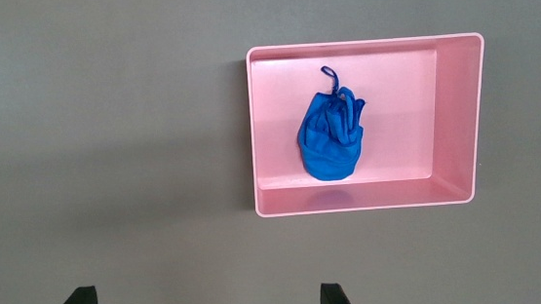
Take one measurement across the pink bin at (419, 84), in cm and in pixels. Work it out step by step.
Physical span ≈ 33.3 cm
Opposite edges: (251, 132), (478, 118)
Span in the image = √((478 - 251)² + (132 - 118)²) = 227 px
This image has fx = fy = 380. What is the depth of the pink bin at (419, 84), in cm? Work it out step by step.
Distance from the camera = focal length × physical span / span in the image = 380 × 33.3 / 227 = 55.7 cm
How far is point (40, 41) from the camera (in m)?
0.592
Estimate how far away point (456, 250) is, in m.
0.667
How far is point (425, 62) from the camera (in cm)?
59.9
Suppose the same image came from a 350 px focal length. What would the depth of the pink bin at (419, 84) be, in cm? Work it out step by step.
Distance from the camera = focal length × physical span / span in the image = 350 × 33.3 / 227 = 51.3 cm
